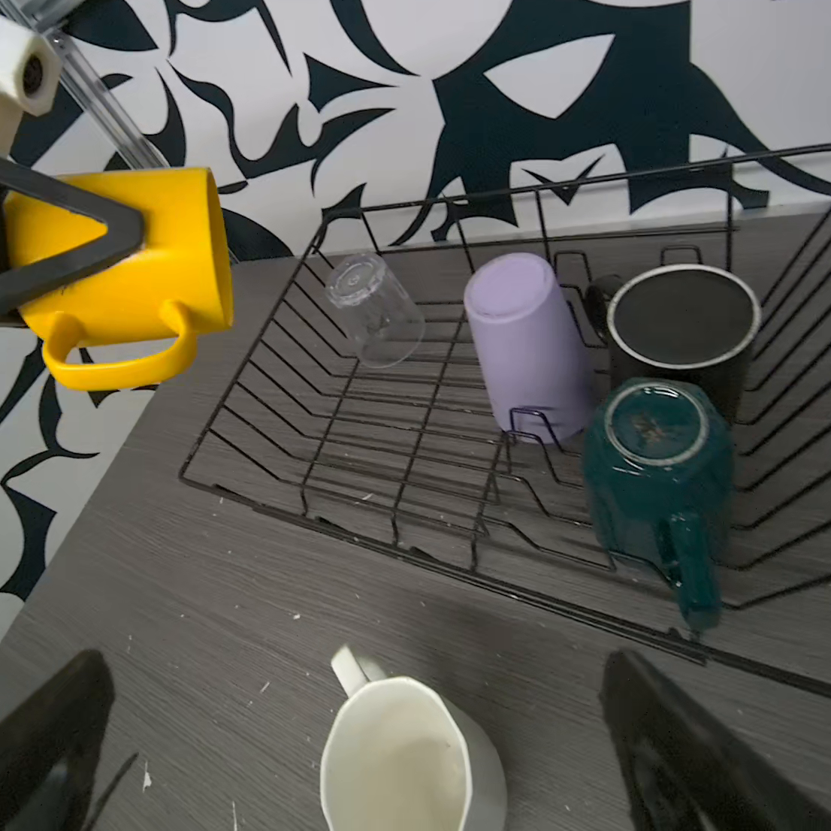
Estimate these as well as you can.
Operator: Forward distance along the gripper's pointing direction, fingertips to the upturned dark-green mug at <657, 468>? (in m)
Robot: approximately 0.147 meters
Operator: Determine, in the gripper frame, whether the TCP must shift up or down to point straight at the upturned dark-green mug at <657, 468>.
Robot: down
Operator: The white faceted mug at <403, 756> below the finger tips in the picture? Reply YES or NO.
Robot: YES
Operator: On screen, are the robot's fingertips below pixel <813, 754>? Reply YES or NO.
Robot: NO
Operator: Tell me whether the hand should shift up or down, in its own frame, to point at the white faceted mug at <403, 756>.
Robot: down
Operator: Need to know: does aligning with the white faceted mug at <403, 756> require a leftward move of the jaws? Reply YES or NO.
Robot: NO
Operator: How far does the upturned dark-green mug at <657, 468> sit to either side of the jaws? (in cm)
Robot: right: 14.5 centimeters
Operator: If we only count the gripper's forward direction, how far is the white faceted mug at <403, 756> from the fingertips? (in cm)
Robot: approximately 13.0 centimeters
